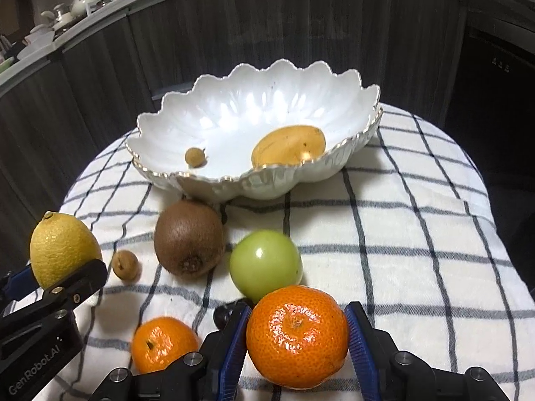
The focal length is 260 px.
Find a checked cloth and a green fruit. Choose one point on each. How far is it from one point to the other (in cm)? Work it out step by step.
Checked cloth: at (397, 234), depth ≈ 21.3 cm
Green fruit: at (266, 263), depth ≈ 15.5 cm
Gap in the image plane ≈ 10.6 cm
Depth gap = 21.3 − 15.5 = 5.8 cm
Distance = √(gap in the image plane² + depth gap²) = √(10.6² + 5.8²) = 12.1 cm
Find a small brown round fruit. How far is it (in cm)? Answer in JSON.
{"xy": [124, 263], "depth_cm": 18.7}
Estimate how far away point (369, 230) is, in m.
0.218
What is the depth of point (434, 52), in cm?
54.4
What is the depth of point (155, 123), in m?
0.274
